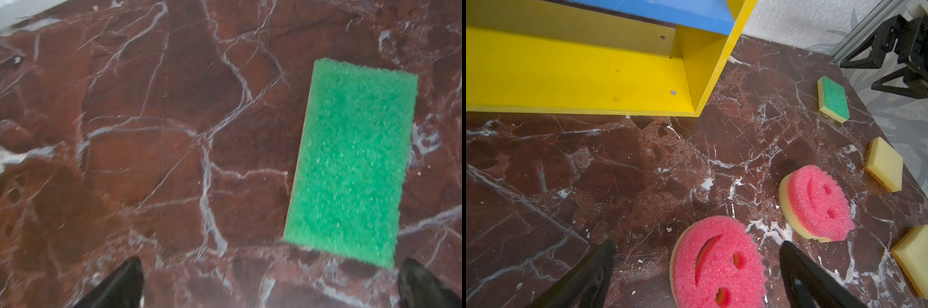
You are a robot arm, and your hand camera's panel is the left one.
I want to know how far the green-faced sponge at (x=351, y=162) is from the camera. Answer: Roughly 16.9 centimeters.
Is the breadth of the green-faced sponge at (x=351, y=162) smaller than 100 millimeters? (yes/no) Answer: Yes.
